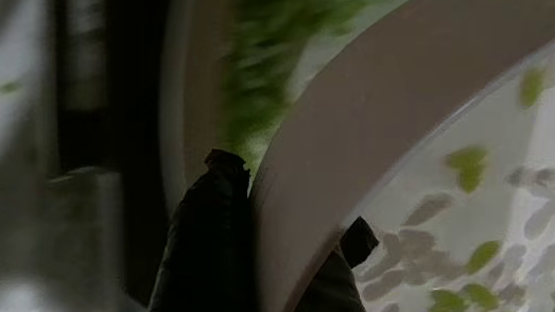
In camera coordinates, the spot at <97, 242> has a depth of 0.32 metres.
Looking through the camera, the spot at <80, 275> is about 0.32 metres away.
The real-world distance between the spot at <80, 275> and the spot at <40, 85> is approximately 0.09 metres.
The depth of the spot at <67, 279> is 0.32 metres.
